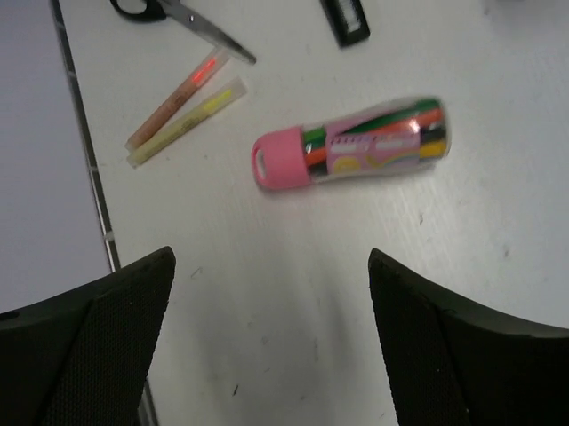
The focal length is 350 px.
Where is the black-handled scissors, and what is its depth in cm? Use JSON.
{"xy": [190, 22], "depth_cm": 30.0}
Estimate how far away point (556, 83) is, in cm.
24.3
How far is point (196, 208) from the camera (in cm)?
28.9
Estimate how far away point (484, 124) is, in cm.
25.0
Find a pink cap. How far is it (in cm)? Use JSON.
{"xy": [277, 154], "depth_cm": 23.8}
